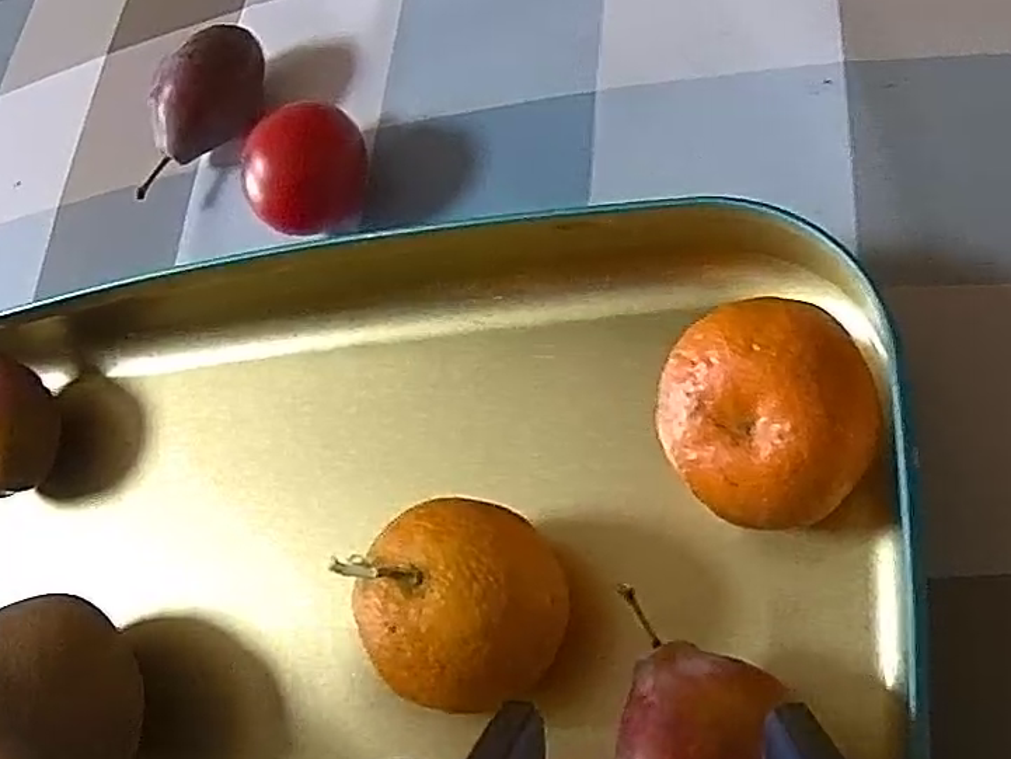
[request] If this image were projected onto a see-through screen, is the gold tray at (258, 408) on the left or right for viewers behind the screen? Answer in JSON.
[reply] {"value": "right"}
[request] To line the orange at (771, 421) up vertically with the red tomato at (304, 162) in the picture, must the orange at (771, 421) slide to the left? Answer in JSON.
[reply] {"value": "yes"}
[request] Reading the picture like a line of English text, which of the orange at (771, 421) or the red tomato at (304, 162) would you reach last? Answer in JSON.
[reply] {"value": "the orange"}
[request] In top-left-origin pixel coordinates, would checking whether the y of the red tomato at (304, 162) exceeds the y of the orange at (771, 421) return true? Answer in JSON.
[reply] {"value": "no"}
